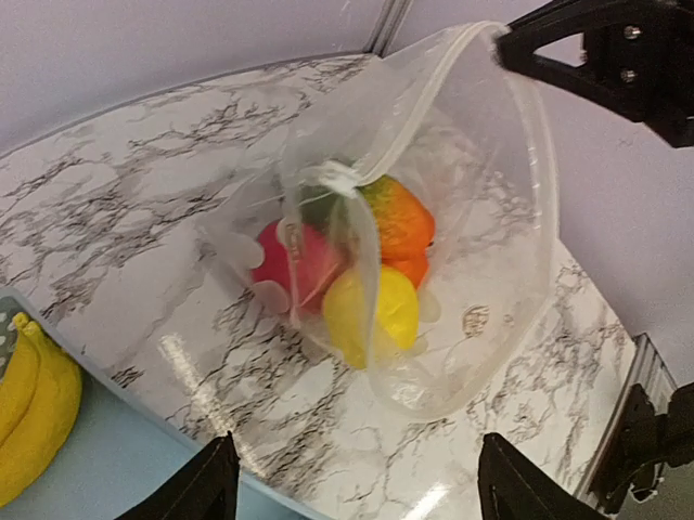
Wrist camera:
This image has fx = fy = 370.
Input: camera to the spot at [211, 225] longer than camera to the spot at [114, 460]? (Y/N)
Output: Y.
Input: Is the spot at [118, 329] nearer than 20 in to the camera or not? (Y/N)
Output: Y.
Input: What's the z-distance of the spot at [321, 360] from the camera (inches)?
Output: 12.2 in.
